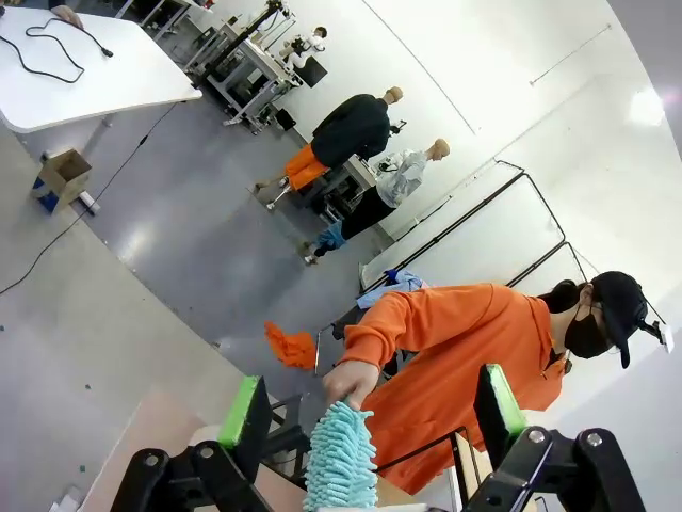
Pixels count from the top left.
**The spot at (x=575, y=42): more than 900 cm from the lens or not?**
No

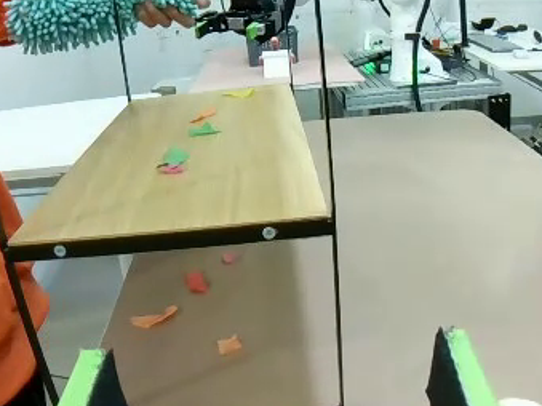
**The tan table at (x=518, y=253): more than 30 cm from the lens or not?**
Yes

